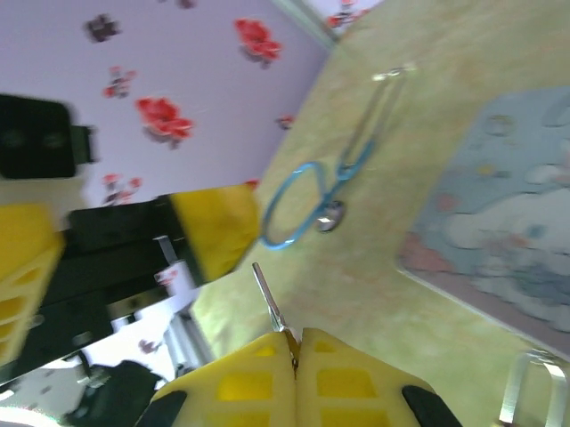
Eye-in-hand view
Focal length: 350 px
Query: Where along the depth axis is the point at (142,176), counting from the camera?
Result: 0.699 m
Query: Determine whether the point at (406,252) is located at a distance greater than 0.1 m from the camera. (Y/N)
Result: Y
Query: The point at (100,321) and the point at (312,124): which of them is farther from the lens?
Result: The point at (312,124)
